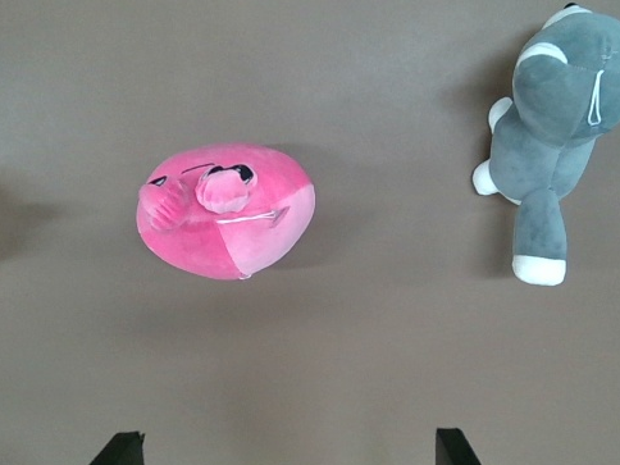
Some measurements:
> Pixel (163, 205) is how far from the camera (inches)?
16.7 inches
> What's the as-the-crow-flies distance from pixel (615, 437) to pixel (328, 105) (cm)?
59.1 centimeters
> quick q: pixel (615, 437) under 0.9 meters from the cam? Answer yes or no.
yes
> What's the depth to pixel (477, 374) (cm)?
64.6 centimeters
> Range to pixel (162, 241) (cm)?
50.1 centimeters
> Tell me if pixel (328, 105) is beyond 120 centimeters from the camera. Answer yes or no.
no
